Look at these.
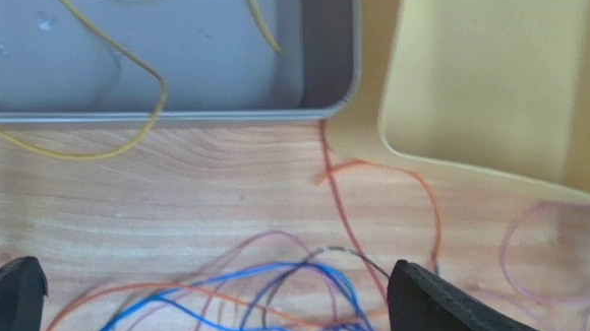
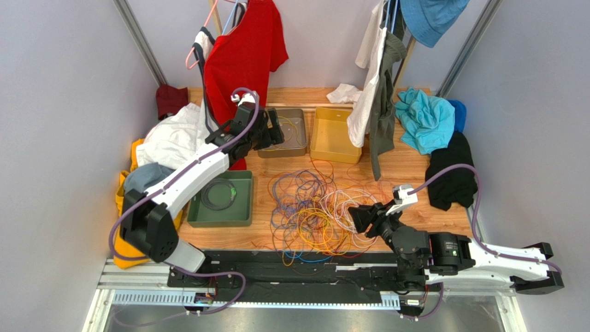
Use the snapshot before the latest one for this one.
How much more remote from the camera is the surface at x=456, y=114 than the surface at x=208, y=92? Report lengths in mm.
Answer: 73 millimeters
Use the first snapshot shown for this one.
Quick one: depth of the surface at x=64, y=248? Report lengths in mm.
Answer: 307 millimeters
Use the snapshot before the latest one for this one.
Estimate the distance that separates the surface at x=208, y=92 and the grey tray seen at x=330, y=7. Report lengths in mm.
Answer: 74 millimeters
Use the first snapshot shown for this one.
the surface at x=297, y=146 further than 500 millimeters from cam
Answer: No
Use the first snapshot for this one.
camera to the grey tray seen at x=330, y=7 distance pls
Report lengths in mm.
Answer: 336 millimeters
